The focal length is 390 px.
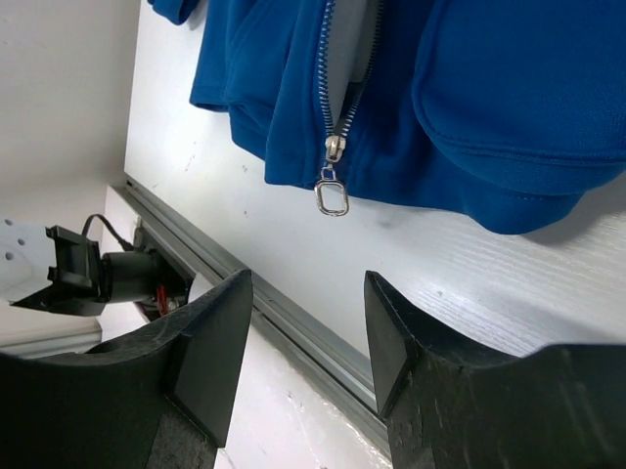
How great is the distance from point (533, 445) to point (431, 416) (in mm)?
23

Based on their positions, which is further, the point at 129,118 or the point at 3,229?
the point at 129,118

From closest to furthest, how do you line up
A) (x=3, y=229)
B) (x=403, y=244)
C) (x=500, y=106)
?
1. (x=500, y=106)
2. (x=403, y=244)
3. (x=3, y=229)

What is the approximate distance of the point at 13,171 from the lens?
0.599 meters

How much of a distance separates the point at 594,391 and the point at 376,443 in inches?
9.14

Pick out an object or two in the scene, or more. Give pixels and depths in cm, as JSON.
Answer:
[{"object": "grey rail", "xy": [294, 332], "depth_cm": 29.6}]

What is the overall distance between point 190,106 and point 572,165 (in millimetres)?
420

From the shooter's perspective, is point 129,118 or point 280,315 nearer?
point 280,315

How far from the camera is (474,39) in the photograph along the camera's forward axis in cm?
15.3

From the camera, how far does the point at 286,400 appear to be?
29.7 cm

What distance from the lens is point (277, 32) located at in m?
0.252

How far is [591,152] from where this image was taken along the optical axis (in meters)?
0.122

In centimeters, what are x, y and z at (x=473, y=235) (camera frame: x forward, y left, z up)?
(18.9, -7.5, -0.2)

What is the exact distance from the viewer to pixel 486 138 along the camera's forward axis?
144mm

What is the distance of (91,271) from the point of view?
412mm

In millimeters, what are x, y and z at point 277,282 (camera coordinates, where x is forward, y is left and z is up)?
(314, 36, -42)

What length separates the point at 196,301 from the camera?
109 millimetres

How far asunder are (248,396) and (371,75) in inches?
11.11
